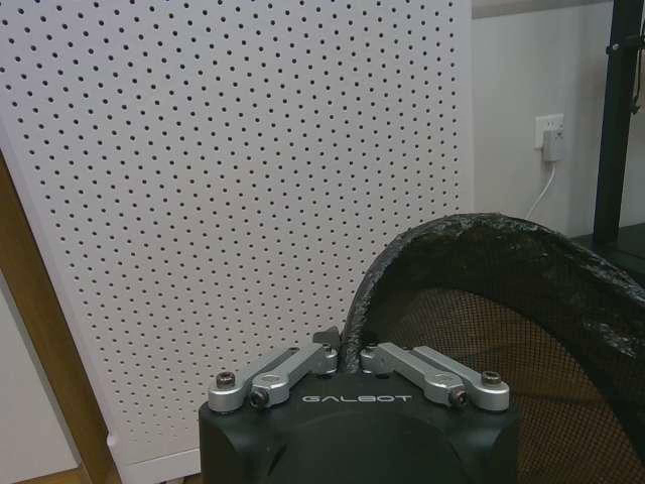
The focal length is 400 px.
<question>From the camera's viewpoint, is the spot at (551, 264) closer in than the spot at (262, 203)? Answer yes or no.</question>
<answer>yes</answer>
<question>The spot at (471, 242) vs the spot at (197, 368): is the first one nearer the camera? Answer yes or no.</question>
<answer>yes</answer>
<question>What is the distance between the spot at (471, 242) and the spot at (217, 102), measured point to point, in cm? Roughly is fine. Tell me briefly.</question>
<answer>Approximately 32 centimeters.</answer>
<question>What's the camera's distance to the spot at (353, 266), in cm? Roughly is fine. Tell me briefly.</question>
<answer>Estimated at 53 centimeters.</answer>
